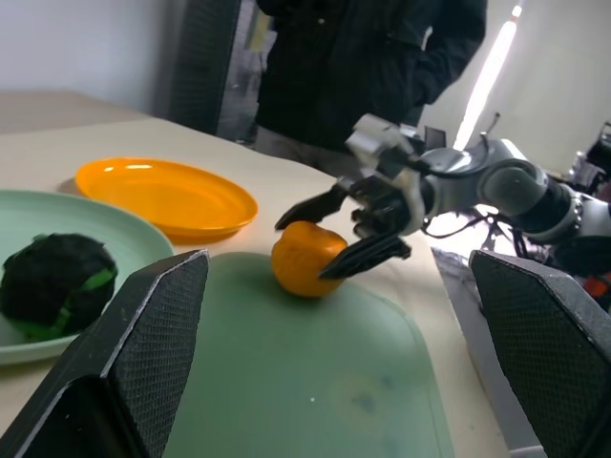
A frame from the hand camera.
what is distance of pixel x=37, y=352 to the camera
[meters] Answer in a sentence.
That's 0.184 m.
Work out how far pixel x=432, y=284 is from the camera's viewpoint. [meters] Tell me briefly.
Around 0.439 m.
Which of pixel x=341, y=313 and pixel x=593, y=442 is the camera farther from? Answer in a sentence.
The more distant is pixel x=341, y=313.
